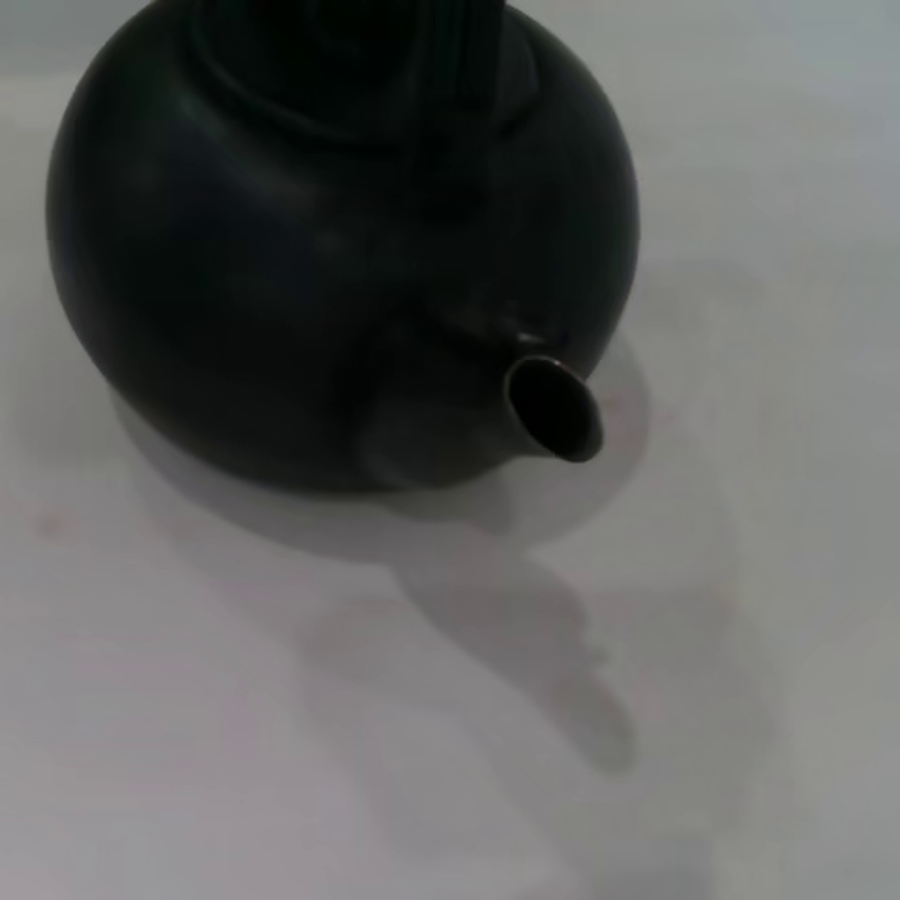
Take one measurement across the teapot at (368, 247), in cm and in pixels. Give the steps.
Actual size ~ 12.9 cm
Edges: (49, 247), (638, 247)
Size in pixels = 638 - 49 = 589 px
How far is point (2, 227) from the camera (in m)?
0.324
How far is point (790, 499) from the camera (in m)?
0.285
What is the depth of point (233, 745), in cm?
22.5
